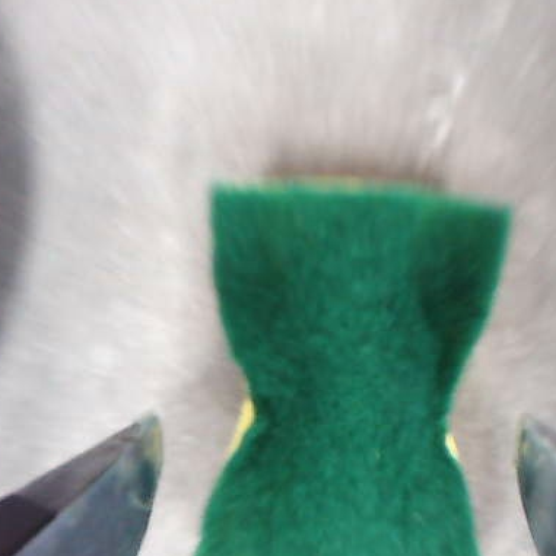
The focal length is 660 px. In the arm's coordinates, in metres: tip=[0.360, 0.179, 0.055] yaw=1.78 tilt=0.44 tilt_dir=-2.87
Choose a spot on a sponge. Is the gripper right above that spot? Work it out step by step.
Sponge: at (355, 296)
Going straight down, the gripper lands at: (340, 425)
Error right in the image ≈ 0.003 m
Error up in the image ≈ 0.028 m
Image right, in the arm's axes = (cos(yaw), sin(yaw)) = (cos(1.78), sin(1.78)) = (-0.208, 0.978)
Image up, in the arm's axes = (-sin(yaw), cos(yaw)) = (-0.978, -0.208)
Move = error right × image right + error up × image up = 0.003 × (-0.208, 0.978) + 0.028 × (-0.978, -0.208) = (-0.028, -0.003) m
Goal = tip + move = (0.360, 0.179) + (-0.028, -0.003) = (0.332, 0.176) m
Length of the move = √((-0.028)² + (-0.003)²) = 0.028 m
Lined up (within 0.02 m)? 0.028 ≥ 0.02, so no
